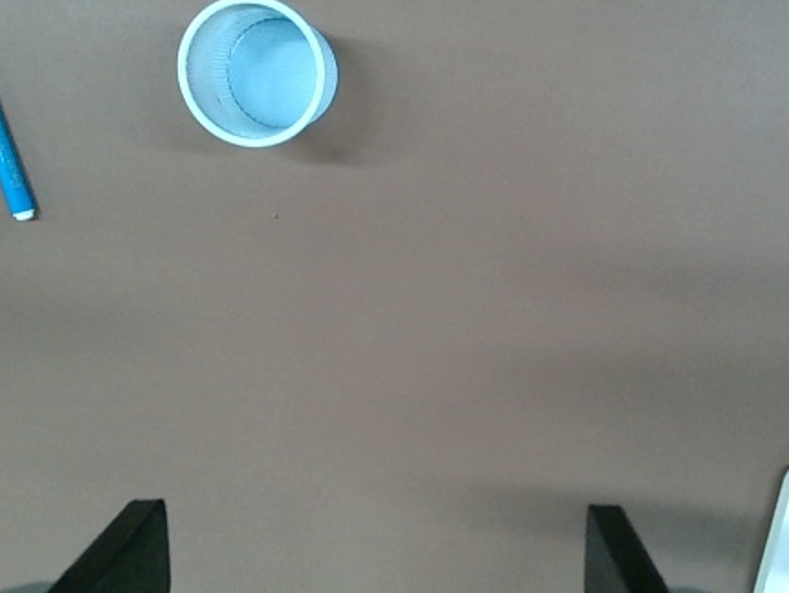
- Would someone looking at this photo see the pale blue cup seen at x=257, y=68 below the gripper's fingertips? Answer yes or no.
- No.
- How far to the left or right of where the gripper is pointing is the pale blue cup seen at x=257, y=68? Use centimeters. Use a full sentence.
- The left-right offset of the pale blue cup seen at x=257, y=68 with respect to the end effector is 11.3 centimeters to the left.
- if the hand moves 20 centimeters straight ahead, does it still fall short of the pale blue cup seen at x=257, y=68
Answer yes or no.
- Yes
